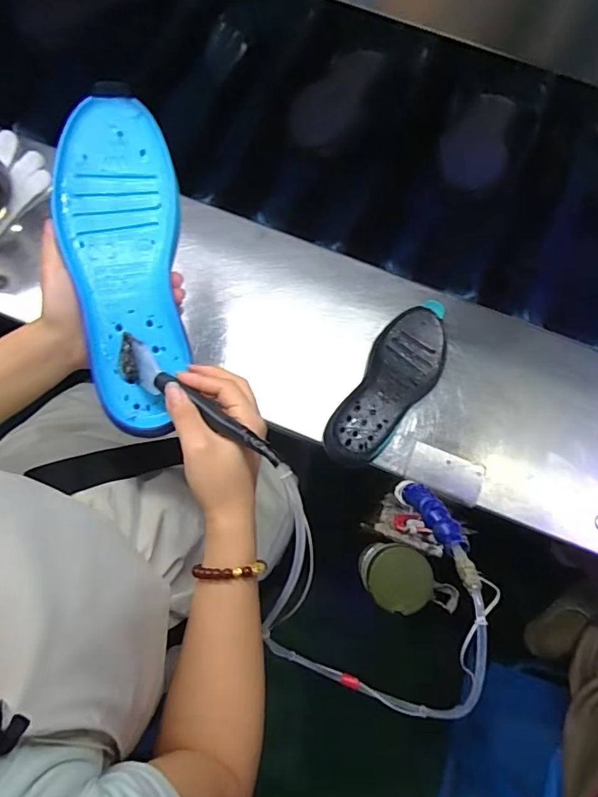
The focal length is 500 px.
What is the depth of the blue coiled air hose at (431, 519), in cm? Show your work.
Opposite edges: (403, 481), (464, 548)
Real span ≈ 8.8 cm
Span in the image = √((464 - 403)² + (548 - 481)²) = 91 px
Depth = focal length · real span / span in the image = 500 · 8.8 / 91 = 48.4 cm
